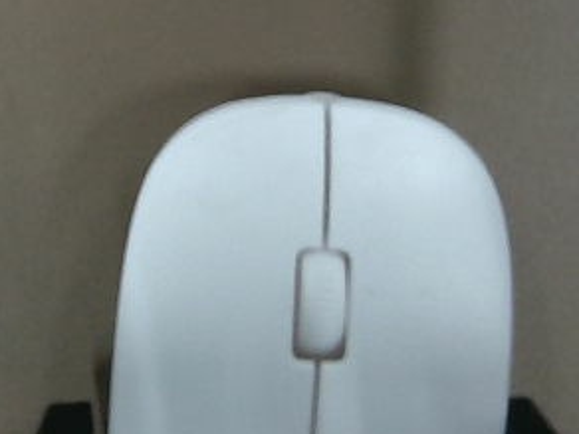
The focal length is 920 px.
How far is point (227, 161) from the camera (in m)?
0.134
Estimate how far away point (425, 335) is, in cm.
13.4
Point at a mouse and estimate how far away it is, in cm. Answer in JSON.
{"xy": [308, 397], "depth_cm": 13.4}
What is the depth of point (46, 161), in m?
0.147
